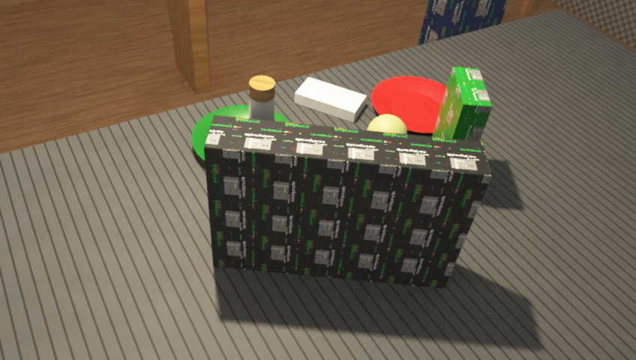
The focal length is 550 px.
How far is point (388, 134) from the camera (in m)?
0.62
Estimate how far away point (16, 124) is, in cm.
228.4
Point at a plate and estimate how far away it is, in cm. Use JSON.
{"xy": [410, 101], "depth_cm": 102.9}
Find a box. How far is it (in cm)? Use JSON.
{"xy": [340, 200], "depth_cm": 62.7}
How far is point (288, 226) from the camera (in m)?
0.66
